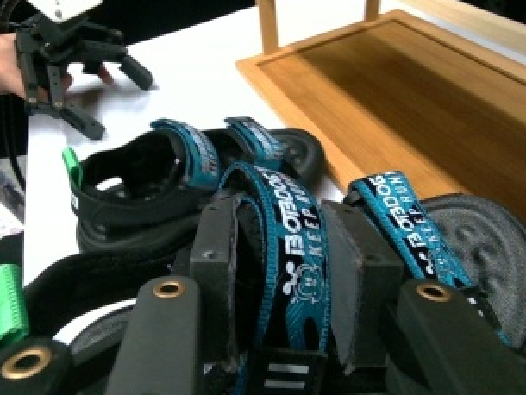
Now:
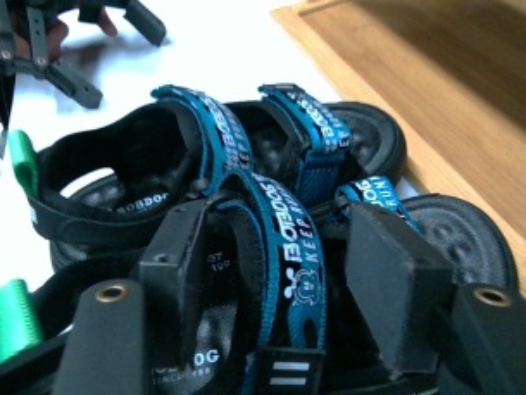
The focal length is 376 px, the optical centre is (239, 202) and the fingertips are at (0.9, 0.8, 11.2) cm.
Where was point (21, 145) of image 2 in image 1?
[72, 156]
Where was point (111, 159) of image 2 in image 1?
[122, 171]
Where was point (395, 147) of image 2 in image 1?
[317, 156]
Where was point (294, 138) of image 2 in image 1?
[247, 152]
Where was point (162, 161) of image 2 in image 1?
[156, 173]
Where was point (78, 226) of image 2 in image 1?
[106, 209]
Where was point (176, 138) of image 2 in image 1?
[168, 155]
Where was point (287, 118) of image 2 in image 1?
[242, 139]
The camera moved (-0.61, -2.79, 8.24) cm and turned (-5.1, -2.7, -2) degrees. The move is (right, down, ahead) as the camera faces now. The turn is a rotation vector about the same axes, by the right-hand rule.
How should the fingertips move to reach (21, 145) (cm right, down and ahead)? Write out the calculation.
In image 1: (72, 156)
Lens distortion: small
With the camera's turn undone = (72, 156) rotated by (5.1, 2.7, 2) degrees = (93, 117)
Disparity in x = 93 - 21 = 72 px
Pixels from centre = 93 - 239 = -146 px
Depth = (focal length × move right - pixels from centre × move ahead) / disparity = (376 × (-0.61) - (-146) × 8.24) / 72 = (-229.36 - (-1203.04)) / 72 = 973.68 / 72 = 13.5 cm
Right of the camera = (x - centre x) × depth / focal length = (21 - 239) × 13.5 / 376 = -7.8 cm
Down from the camera = (y - centre y) × depth / focal length = (145 - 202) × 13.5 / 376 = -2.0 cm
Offset = (right, down, depth) - fingertips = (-7.8, -2.0, 13.5) - (0.9, 0.8, 11.2) = (-8.7, -2.8, 2.3) cm
Between the fingers? no
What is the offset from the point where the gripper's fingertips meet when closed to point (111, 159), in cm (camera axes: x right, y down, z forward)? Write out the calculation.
In image 1: (122, 171)
Lens distortion: small
With the camera's turn undone = (122, 171) rotated by (5.1, 2.7, 2) degrees = (142, 134)
Disparity in x = 142 - 111 = 31 px
Pixels from centre = 142 - 239 = -97 px
Depth = (focal length × move right - pixels from centre × move ahead) / disparity = (376 × (-0.61) - (-97) × 8.24) / 31 = (-229.36 - (-799.28)) / 31 = 569.92 / 31 = 18.4 cm
Right of the camera = (x - centre x) × depth / focal length = (111 - 239) × 18.4 / 376 = -6.3 cm
Down from the camera = (y - centre y) × depth / focal length = (159 - 202) × 18.4 / 376 = -2.1 cm
Offset = (right, down, depth) - fingertips = (-6.3, -2.1, 18.4) - (0.9, 0.8, 11.2) = (-7.2, -2.9, 7.2) cm
Between the fingers? no
